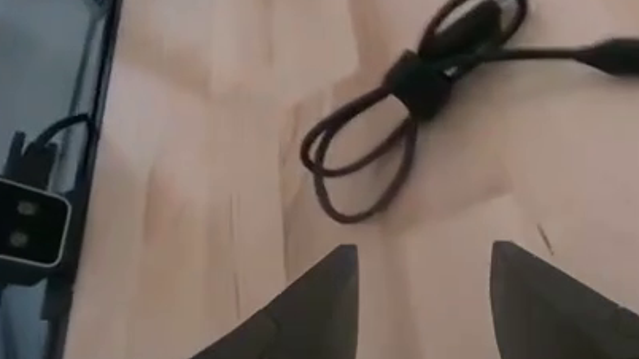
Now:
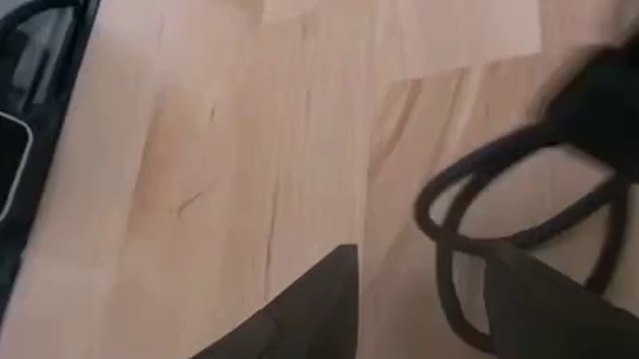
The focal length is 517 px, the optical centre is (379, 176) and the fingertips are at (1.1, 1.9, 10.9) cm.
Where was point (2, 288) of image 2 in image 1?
[62, 315]
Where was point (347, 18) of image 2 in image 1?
[258, 80]
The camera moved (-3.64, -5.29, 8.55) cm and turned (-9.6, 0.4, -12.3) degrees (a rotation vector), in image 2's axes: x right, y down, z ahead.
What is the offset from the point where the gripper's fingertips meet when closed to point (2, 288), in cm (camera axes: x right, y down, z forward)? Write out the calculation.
Same point in image 1: (62, 315)
Lens distortion: small
Without the rotation = (62, 315) rotated by (9.6, -0.4, 12.3) degrees = (50, 157)
Shift in y = 157 − 288 = -131 px
Pixels from centre = 157 − 176 = -19 px
Depth = (focal length × move down − pixels from centre × move ahead) / shift = (517 × (-5.29) − (-19) × 8.55) / (-131) = (-2734.93 − (-162.45)) / (-131) = -2572.48 / (-131) = 19.6 cm
Right of the camera ≈ -14.5 cm
Down from the camera ≈ 4.3 cm
From the fingertips = (right, down, depth) − fingertips = (-14.5, 4.3, 19.6) − (1.1, 1.9, 10.9) = (-15.6, 2.4, 8.7) cm
Between the fingers? no
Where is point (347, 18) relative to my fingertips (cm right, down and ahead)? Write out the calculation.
Same point in image 1: (258, 80)
Lens distortion: small
Without the rotation = (258, 80) rotated by (9.6, -0.4, 12.3) degrees = (282, -39)
Shift in x = 282 − 347 = -65 px
Pixels from centre = 282 − 379 = -97 px
Depth = (focal length × move right − pixels from centre × move ahead) / shift = (517 × (-3.64) − (-97) × 8.55) / (-65) = (-1881.88 − (-829.35)) / (-65) = -1052.53 / (-65) = 16.2 cm
Right of the camera = (x − centre x) × depth / focal length = (347 − 379) × 16.2 / 517 = -1.0 cm
Down from the camera = (y − centre y) × depth / focal length = (18 − 176) × 16.2 / 517 = -5.0 cm
From the fingertips = (right, down, depth) − fingertips = (-1.0, -5.0, 16.2) − (1.1, 1.9, 10.9) = (-2.1, -6.9, 5.3) cm
Between the fingers? no
